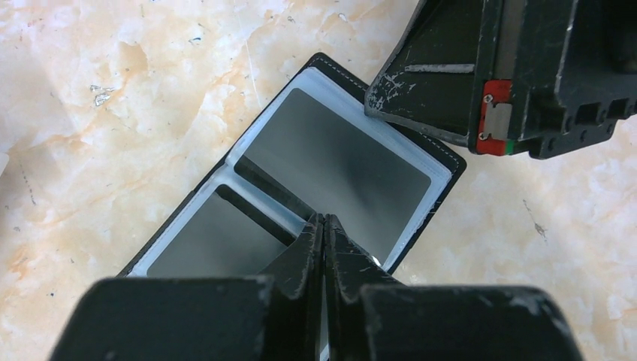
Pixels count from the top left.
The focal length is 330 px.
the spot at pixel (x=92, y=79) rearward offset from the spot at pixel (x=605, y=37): 3.7 in.
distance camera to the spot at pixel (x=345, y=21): 7.4 in.
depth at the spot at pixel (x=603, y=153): 7.4 in.
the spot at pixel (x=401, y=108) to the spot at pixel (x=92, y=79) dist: 6.3 in.
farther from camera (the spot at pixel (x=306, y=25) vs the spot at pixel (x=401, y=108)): The spot at pixel (x=306, y=25).
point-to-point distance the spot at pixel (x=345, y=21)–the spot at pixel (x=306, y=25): 0.9 in.
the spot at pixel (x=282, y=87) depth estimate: 7.0 in.
